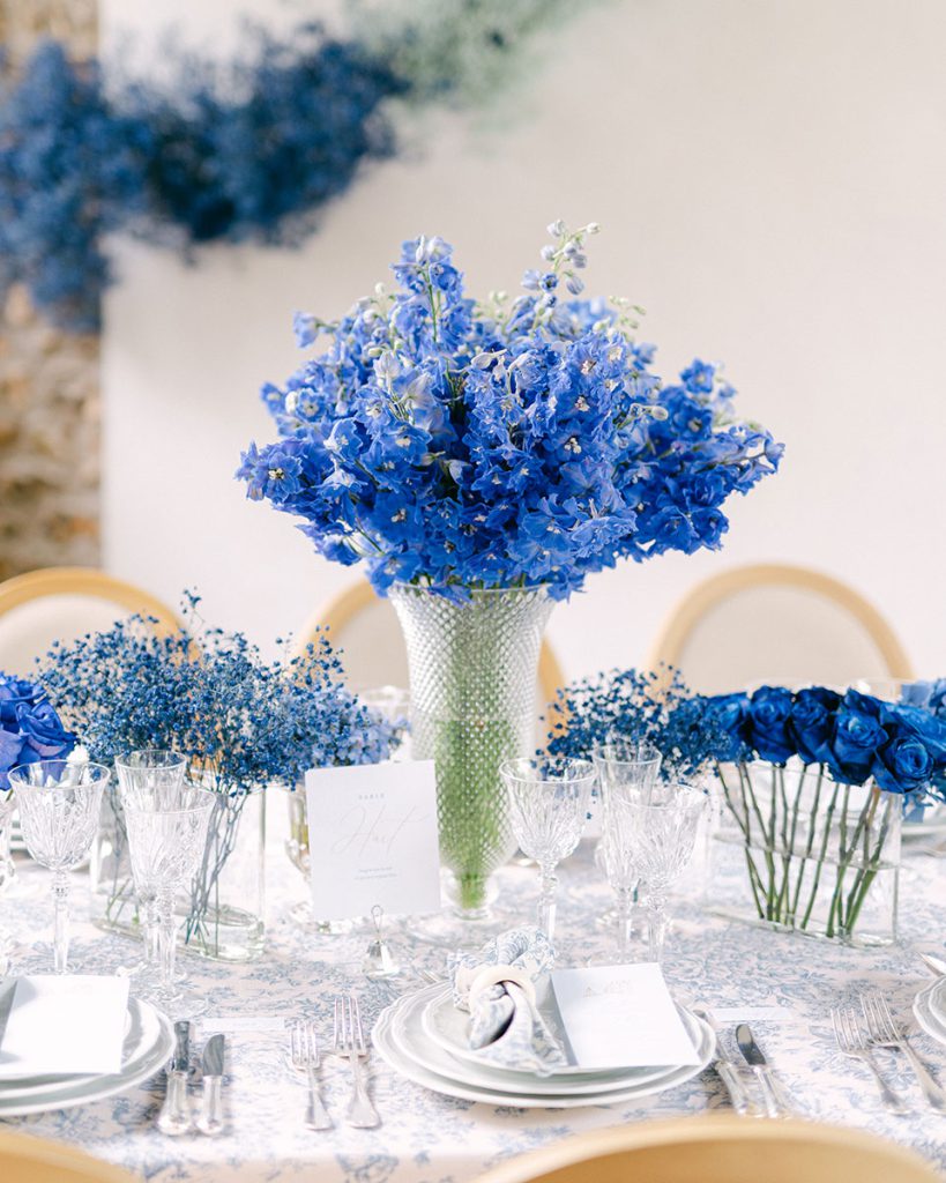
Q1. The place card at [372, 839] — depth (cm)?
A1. 199.0 cm

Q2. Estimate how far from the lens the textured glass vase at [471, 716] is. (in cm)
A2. 205.6 cm

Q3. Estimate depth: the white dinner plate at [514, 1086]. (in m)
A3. 1.697 m

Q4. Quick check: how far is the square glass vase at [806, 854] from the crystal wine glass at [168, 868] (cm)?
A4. 64.9 cm

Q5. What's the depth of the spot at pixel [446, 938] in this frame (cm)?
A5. 203.6 cm

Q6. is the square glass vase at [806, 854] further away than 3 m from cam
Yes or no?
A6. no

